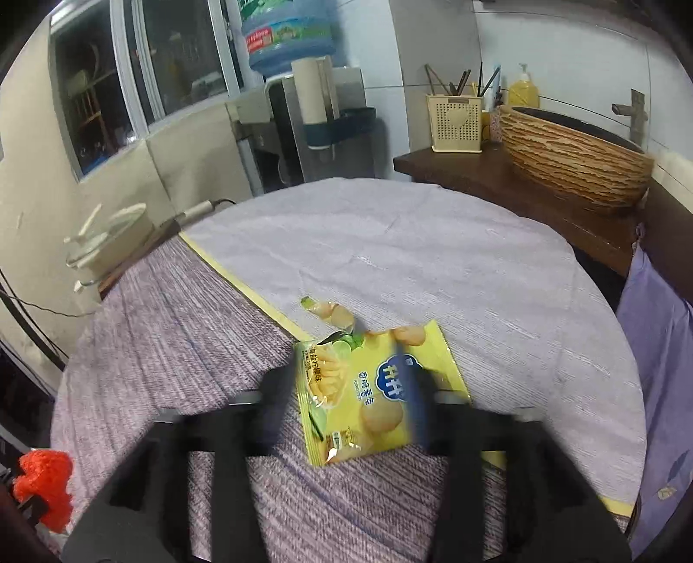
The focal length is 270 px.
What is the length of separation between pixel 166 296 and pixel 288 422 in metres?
0.275

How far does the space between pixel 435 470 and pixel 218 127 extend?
102.3 centimetres

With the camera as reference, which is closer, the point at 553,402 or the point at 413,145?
the point at 553,402

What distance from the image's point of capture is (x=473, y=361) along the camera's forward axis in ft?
0.637

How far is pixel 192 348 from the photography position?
0.814 ft

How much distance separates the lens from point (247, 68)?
0.681 m

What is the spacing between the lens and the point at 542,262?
0.255 meters

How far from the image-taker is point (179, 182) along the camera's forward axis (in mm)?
748

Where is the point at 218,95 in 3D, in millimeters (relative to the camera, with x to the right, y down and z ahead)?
(-457, -657, 696)

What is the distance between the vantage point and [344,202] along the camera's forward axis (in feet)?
1.383

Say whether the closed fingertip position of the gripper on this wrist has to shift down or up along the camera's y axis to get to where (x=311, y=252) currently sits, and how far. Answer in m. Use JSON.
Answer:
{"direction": "up", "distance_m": 0.071}

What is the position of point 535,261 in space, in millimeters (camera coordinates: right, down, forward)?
(221, -22, 258)

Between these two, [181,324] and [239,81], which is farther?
[239,81]

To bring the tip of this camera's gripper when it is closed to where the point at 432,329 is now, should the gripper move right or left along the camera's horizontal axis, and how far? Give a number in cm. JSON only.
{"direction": "right", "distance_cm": 7.2}

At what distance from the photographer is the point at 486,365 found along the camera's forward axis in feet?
0.617

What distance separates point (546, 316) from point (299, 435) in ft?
0.808

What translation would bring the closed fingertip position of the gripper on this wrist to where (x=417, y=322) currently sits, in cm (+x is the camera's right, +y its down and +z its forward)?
(6.2, 0.2, 10.3)

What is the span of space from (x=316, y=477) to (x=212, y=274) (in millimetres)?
293

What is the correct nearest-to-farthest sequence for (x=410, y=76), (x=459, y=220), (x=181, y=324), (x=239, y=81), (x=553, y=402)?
(x=553, y=402) < (x=181, y=324) < (x=459, y=220) < (x=410, y=76) < (x=239, y=81)

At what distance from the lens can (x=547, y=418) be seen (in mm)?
141

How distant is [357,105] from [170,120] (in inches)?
25.00

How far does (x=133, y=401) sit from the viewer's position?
0.651ft

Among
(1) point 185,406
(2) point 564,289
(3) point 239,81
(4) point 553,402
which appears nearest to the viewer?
(4) point 553,402

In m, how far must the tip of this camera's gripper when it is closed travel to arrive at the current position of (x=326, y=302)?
0.139

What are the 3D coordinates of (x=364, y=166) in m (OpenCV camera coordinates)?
(0.050, -0.337, 0.747)

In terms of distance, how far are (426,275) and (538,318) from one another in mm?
128
